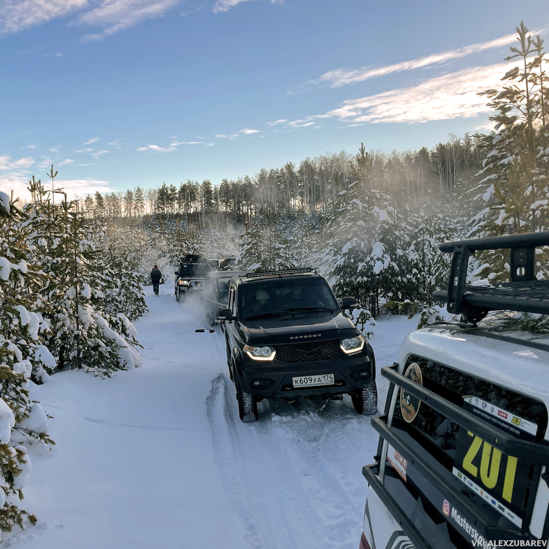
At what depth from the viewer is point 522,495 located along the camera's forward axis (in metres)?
1.24

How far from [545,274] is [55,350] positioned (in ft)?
29.0

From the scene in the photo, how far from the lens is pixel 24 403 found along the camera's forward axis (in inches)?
160

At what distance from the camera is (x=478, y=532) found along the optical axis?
52.3 inches

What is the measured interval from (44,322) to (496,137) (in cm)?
1422

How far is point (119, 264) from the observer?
19422 mm

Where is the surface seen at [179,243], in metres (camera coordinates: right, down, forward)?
(-9.88, -3.24, 45.06)

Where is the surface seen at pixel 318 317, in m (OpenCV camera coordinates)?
(0.70, 0.68, 6.79)

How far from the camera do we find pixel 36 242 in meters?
8.98

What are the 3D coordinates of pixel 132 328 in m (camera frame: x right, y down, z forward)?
(-3.15, 1.19, 9.59)

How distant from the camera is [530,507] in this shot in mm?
1203

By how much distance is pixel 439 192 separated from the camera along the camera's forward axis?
67.0 m

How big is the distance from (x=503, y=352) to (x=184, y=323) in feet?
51.4

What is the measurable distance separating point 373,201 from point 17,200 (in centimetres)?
1153

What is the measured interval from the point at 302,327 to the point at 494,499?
16.3 feet

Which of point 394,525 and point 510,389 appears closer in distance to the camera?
point 510,389

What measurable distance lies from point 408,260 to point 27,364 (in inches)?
545

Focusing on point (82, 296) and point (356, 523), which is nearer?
point (356, 523)

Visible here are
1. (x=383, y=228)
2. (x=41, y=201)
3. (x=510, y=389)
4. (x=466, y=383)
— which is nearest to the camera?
(x=510, y=389)

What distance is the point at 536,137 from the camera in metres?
8.05

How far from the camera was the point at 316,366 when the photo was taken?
230 inches

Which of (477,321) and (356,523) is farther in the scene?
(356,523)

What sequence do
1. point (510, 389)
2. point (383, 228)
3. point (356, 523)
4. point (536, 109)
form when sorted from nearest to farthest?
1. point (510, 389)
2. point (356, 523)
3. point (536, 109)
4. point (383, 228)
